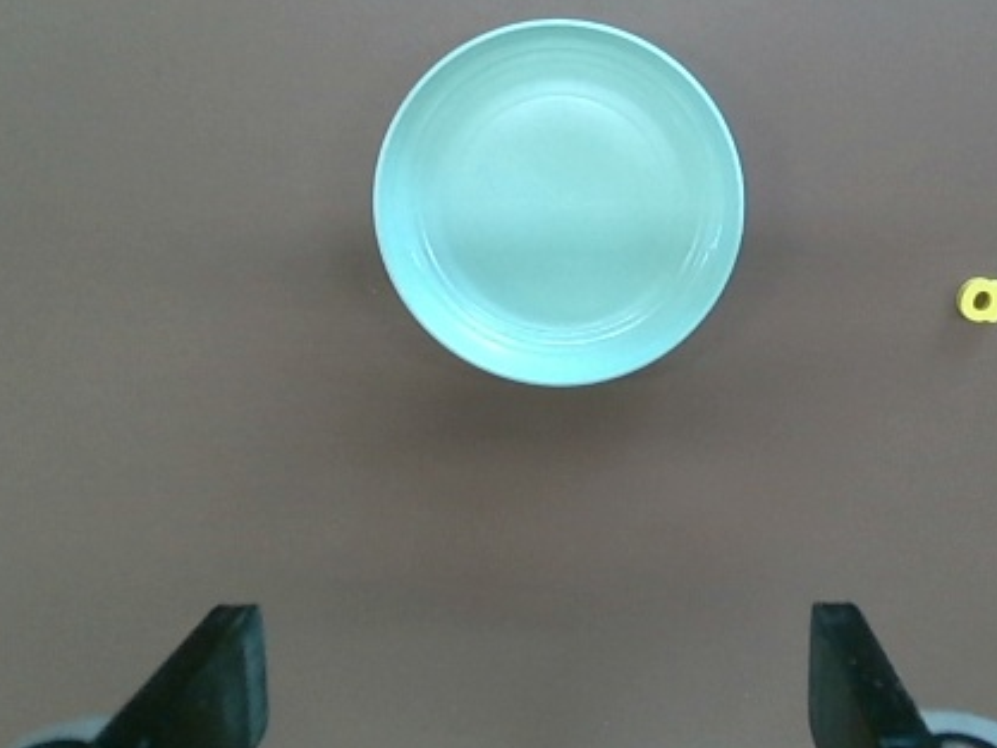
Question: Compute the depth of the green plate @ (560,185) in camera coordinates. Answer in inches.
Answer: From the lens, the green plate @ (560,185) is about 20.0in away.

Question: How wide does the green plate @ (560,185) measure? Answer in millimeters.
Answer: In reality, the green plate @ (560,185) is 195mm wide.

